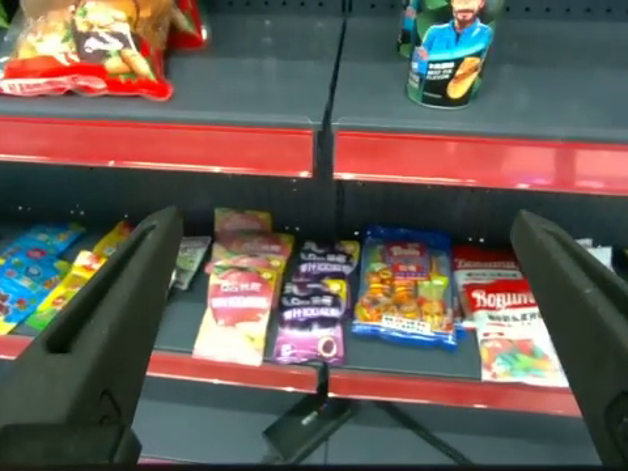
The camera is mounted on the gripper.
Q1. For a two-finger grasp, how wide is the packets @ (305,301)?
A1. I'd put it at 11.9 centimeters.

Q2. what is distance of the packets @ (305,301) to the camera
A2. I'd estimate 71.4 centimeters.

